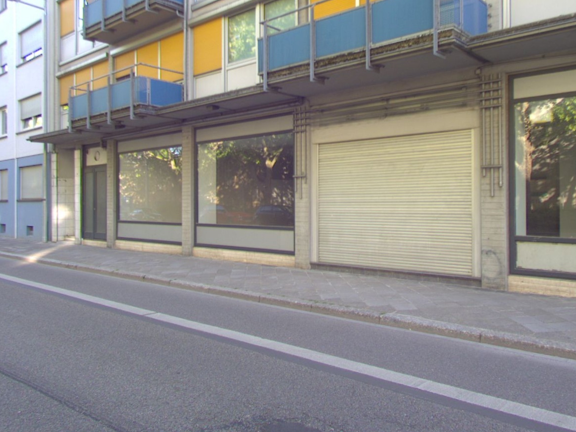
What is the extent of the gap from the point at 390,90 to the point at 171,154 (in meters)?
8.59

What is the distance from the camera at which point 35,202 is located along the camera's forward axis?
64.3ft

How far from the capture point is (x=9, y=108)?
21389mm

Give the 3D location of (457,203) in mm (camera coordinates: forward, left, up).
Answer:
(8436, -2890, 221)

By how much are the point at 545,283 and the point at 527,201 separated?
1396 millimetres

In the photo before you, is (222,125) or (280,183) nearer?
(222,125)

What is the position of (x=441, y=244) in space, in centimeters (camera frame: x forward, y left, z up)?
(864, -266, -48)

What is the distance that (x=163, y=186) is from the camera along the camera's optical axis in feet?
56.1

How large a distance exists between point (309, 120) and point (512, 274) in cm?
489

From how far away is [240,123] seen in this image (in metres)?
11.9

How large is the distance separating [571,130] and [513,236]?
5530 mm

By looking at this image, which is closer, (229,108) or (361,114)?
(361,114)

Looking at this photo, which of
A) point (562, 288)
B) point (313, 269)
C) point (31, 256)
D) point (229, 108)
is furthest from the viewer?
point (31, 256)

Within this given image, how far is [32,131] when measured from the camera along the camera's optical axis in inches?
773

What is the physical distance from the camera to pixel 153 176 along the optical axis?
16.8 m

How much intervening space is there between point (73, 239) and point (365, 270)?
41.3ft

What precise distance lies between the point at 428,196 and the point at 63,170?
14730 mm

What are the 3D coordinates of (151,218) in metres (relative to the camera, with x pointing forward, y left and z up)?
(16.72, 4.61, -0.09)

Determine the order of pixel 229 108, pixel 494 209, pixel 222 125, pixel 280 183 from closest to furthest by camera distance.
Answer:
pixel 494 209, pixel 229 108, pixel 222 125, pixel 280 183

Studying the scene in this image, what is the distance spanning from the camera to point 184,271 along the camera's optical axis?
10.8 metres

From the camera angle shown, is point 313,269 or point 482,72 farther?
point 313,269

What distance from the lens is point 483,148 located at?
7.99 metres

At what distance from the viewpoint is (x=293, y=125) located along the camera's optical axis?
35.5 ft
